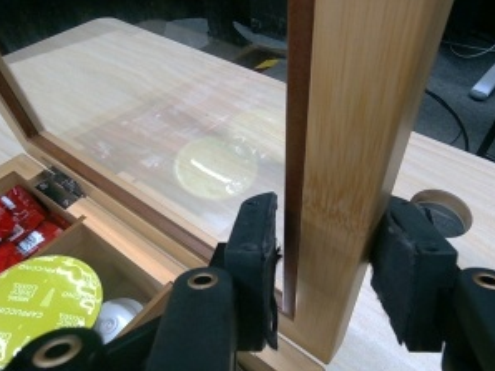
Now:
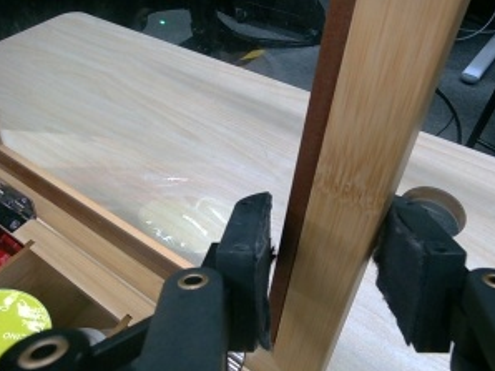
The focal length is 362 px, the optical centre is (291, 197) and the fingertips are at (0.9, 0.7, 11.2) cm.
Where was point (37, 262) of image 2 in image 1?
[88, 233]
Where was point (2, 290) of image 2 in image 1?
[59, 256]
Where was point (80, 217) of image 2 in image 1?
[118, 198]
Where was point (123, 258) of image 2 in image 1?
[160, 235]
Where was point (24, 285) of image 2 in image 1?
[77, 253]
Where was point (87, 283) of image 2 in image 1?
[133, 253]
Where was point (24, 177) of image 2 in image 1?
[66, 161]
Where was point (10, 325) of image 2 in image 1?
[68, 286]
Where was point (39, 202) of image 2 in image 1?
[83, 184]
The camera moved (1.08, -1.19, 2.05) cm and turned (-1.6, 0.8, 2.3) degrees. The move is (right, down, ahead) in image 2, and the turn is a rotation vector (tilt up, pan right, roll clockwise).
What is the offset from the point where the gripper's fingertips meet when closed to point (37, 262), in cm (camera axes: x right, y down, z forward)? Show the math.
Match in image 1: (88, 233)
Lens distortion: small
With the camera's turn undone = (88, 233) rotated by (1.6, -0.8, -2.3) degrees = (83, 231)
Disparity in x = 83 - 37 = 46 px
Pixels from centre = 83 - 291 = -208 px
Depth = (focal length * move right - pixels from centre * move ahead) / disparity = (362 * 1.08 - (-208) * 2.05) / 46 = (390.96 - (-426.4)) / 46 = 817.36 / 46 = 17.8 cm
Right of the camera = (x - centre x) * depth / focal length = (37 - 291) * 17.8 / 362 = -12.5 cm
Down from the camera = (y - centre y) * depth / focal length = (262 - 197) * 17.8 / 362 = 3.2 cm
From the fingertips = (right, down, depth) - fingertips = (-12.5, 3.2, 17.8) - (0.9, 0.7, 11.2) = (-13.4, 2.5, 6.6) cm
If I closed now, would that point be between the fingertips? no
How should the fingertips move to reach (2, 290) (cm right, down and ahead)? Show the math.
Match in image 1: (59, 256)
Lens distortion: small
With the camera's turn undone = (59, 256) rotated by (1.6, -0.8, -2.3) degrees = (55, 256)
Disparity in x = 55 - 2 = 53 px
Pixels from centre = 55 - 291 = -236 px
Depth = (focal length * move right - pixels from centre * move ahead) / disparity = (362 * 1.08 - (-236) * 2.05) / 53 = (390.96 - (-483.8)) / 53 = 874.76 / 53 = 16.5 cm
Right of the camera = (x - centre x) * depth / focal length = (2 - 291) * 16.5 / 362 = -13.2 cm
Down from the camera = (y - centre y) * depth / focal length = (290 - 197) * 16.5 / 362 = 4.2 cm
From the fingertips = (right, down, depth) - fingertips = (-13.2, 4.2, 16.5) - (0.9, 0.7, 11.2) = (-14.1, 3.5, 5.3) cm
If I closed now, would that point be between the fingertips? no
